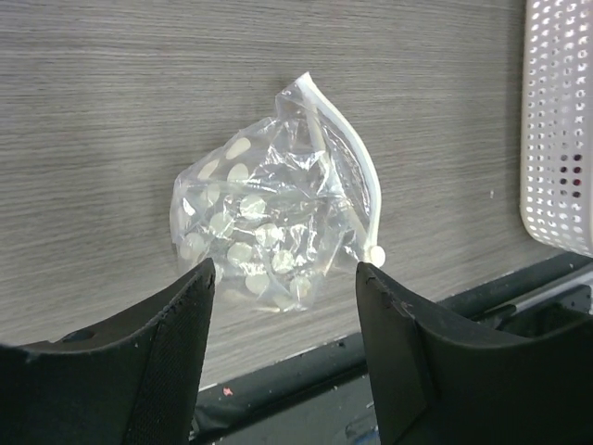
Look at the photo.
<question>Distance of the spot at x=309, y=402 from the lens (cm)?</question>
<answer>The depth is 29.8 cm.</answer>
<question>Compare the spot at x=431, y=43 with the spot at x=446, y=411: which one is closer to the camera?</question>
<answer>Closer: the spot at x=446, y=411</answer>
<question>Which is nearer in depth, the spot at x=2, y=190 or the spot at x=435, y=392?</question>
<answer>Closer: the spot at x=435, y=392</answer>
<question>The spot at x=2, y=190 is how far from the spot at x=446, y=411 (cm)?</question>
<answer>Estimated: 22.9 cm.</answer>
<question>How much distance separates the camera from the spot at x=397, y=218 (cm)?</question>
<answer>Maybe 32.6 cm.</answer>
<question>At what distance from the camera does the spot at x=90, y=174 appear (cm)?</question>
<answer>Somewhere near 21.0 cm.</answer>
